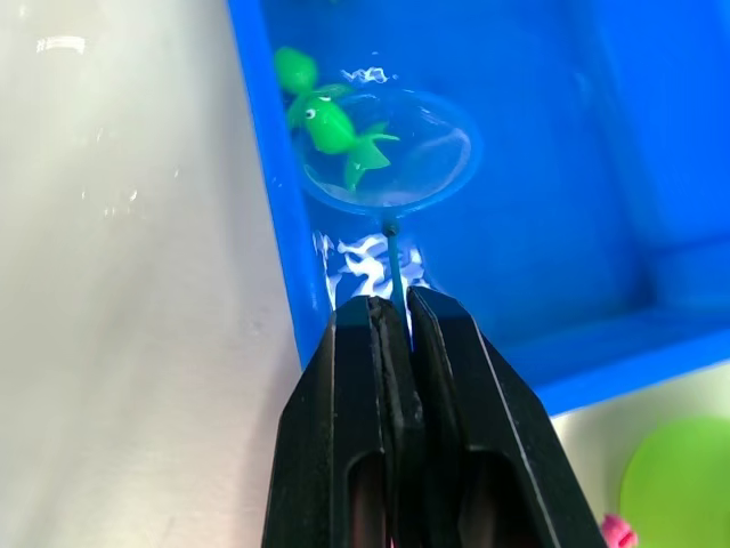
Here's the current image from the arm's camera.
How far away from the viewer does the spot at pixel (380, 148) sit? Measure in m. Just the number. 0.180
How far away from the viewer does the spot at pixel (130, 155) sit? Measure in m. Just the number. 0.213
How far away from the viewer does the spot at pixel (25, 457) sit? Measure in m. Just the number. 0.185
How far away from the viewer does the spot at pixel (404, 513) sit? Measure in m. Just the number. 0.060
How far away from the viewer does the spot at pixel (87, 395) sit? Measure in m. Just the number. 0.193
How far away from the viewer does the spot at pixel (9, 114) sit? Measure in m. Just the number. 0.209
